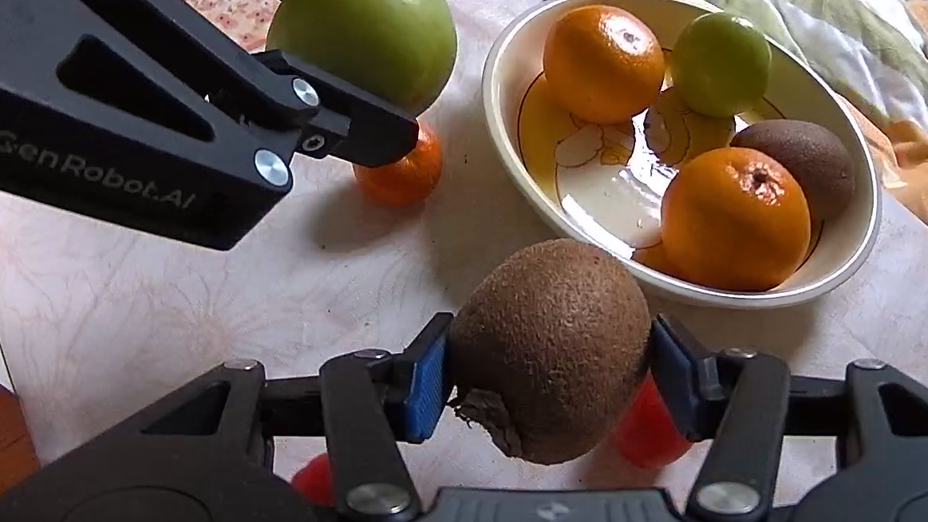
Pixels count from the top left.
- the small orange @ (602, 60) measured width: 6 centimeters.
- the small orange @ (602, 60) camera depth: 26 centimeters.
